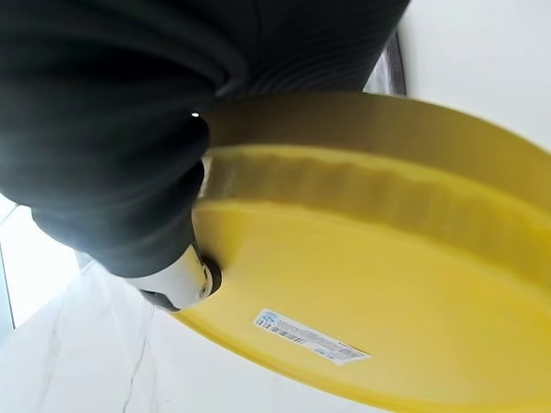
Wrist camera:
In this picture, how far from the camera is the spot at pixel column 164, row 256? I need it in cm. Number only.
7.9

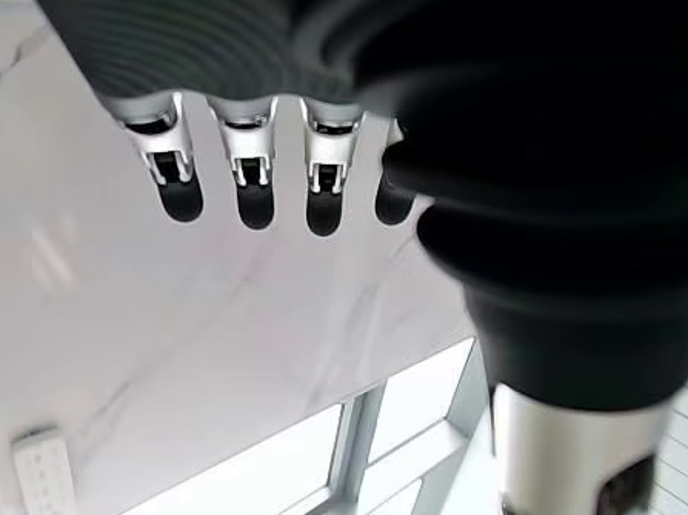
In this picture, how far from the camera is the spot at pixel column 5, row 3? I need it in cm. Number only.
46.1

